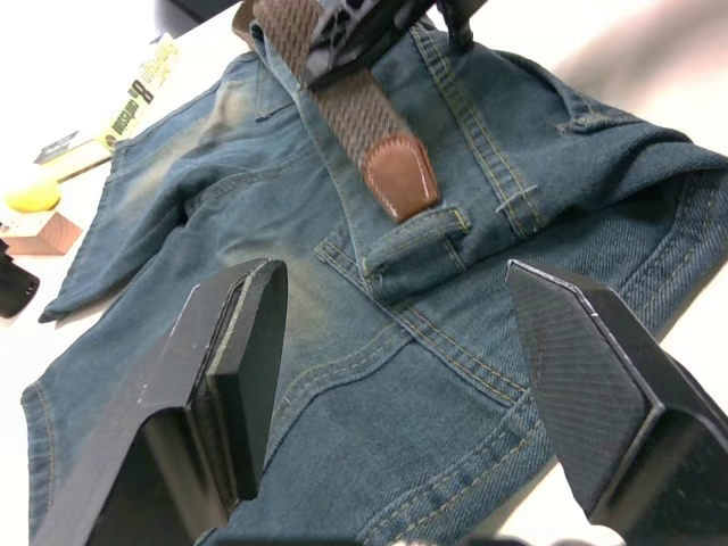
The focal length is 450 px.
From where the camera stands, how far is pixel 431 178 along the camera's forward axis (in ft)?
0.739

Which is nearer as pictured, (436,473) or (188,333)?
(188,333)

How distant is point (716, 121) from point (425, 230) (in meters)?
0.132

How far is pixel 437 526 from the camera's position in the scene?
146 millimetres

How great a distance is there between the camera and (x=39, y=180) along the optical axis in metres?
0.552

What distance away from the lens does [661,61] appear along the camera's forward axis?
0.733 ft

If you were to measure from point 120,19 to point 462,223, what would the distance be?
0.896 meters

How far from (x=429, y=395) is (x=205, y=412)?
0.407 ft

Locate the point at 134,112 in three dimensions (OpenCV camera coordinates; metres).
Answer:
(-0.310, -0.221, 0.605)

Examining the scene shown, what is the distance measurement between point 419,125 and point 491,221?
3.75 inches

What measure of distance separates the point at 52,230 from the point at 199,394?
0.497 metres

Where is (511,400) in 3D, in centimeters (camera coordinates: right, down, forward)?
(5.3, 4.5, 15.7)

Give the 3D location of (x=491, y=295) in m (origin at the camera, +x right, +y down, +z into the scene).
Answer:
(0.054, 0.009, 0.185)

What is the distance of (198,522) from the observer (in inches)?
2.65

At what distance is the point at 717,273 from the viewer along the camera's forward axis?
154 millimetres

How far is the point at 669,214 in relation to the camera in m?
0.172

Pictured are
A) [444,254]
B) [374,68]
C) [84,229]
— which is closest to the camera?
[444,254]

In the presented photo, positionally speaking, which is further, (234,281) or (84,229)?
(84,229)

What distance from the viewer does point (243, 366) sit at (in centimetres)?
6.5

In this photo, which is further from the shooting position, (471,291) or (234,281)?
(471,291)

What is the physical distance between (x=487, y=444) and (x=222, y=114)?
390mm

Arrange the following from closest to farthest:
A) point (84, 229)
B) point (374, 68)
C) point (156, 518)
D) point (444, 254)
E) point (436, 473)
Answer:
point (156, 518), point (436, 473), point (444, 254), point (374, 68), point (84, 229)

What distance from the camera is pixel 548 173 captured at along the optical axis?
0.619ft
